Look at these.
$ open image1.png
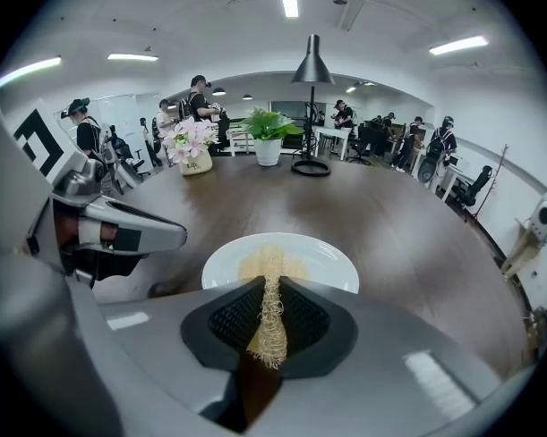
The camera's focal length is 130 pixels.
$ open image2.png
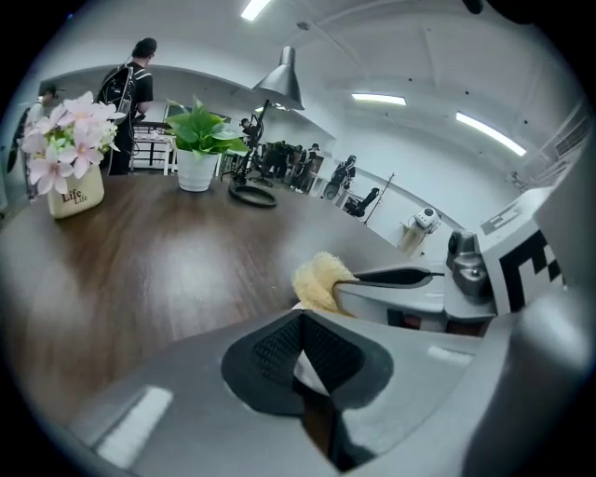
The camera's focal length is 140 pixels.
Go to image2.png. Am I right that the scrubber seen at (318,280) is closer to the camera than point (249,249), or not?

yes

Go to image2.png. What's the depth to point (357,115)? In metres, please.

3.272 m.

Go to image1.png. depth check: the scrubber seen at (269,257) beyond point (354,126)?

no

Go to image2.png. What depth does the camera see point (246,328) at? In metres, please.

It's 0.069 m away.

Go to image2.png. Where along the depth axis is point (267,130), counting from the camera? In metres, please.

Looks like 3.600 m.

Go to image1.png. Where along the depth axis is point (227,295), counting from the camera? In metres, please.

Roughly 0.074 m from the viewpoint.

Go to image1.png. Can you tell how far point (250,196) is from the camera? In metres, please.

0.303 m or so.

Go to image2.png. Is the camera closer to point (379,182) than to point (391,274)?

no

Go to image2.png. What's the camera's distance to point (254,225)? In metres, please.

It's roughly 0.266 m from the lens.

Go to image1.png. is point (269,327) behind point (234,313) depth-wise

yes

